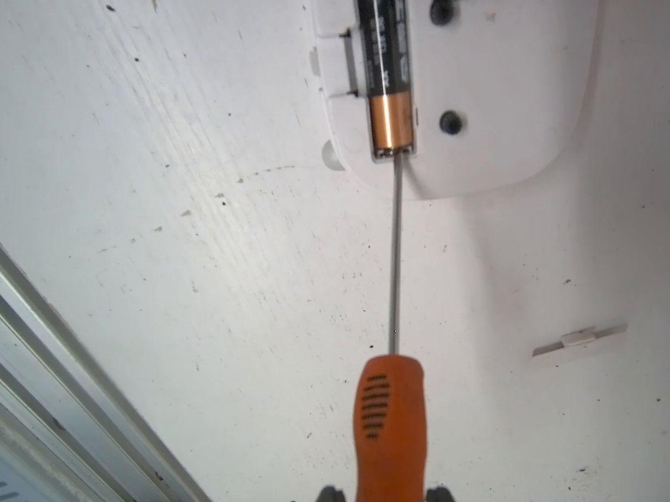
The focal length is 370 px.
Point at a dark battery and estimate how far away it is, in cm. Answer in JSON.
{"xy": [375, 12], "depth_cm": 12.1}
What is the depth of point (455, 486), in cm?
28.3
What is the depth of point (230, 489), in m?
0.267
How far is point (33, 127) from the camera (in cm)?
15.2
